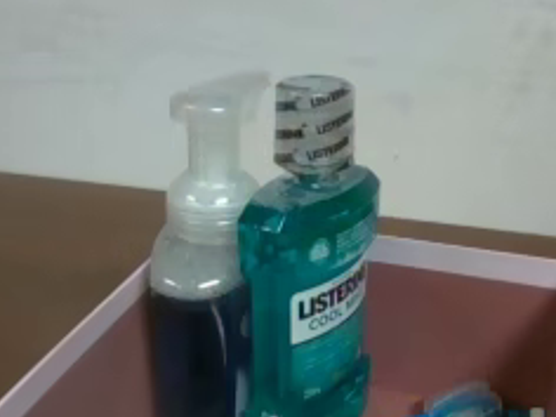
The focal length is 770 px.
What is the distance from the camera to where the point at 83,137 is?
0.689m

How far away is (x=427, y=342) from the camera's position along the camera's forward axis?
39.1cm

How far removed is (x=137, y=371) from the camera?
345 mm

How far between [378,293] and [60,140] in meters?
0.404

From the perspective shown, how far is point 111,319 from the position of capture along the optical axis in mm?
320

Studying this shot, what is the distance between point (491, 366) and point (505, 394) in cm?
1.9

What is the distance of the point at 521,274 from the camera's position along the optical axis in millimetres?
360

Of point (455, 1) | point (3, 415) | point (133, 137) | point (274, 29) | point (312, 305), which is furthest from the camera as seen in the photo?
point (133, 137)

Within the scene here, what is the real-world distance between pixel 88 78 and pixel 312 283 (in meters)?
0.413

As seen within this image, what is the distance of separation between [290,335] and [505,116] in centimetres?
33.4

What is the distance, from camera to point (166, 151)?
2.203 feet

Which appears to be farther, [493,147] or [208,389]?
[493,147]

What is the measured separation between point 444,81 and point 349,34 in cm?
8.0

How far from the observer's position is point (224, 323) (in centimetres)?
32.4

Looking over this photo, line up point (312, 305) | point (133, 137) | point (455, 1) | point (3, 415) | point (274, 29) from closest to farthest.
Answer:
point (3, 415) → point (312, 305) → point (455, 1) → point (274, 29) → point (133, 137)

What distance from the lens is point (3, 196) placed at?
0.671 metres

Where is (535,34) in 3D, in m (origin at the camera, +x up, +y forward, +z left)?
(0.125, 0.553, -0.187)

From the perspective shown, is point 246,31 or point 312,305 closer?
point 312,305

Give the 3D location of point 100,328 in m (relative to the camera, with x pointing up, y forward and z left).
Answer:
(-0.049, 0.312, 0.071)

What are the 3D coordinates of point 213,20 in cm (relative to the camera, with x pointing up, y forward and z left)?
(14.5, 61.6, 4.9)

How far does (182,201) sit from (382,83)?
31.1 cm

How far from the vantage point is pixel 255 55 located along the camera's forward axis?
61.8 cm
